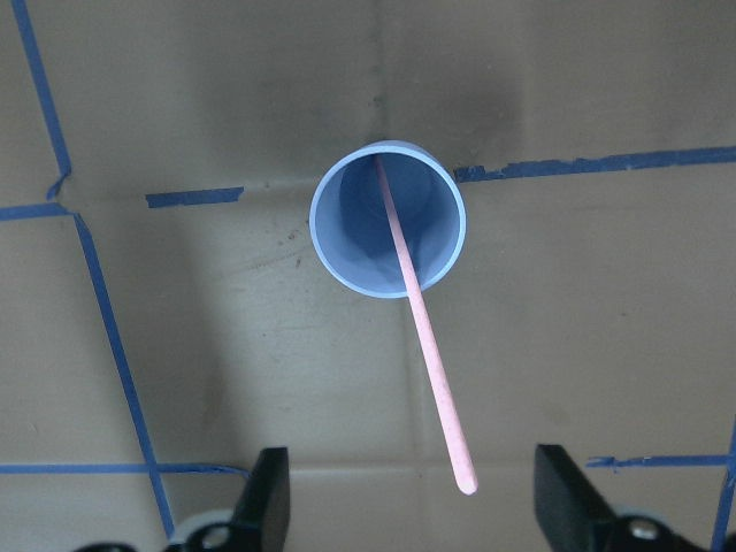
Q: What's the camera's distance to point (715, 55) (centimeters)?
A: Around 32.0 centimeters.
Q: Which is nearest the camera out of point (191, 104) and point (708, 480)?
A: Point (191, 104).
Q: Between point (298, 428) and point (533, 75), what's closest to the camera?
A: Point (533, 75).
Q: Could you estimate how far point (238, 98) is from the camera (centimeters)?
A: Around 35.7 centimeters.
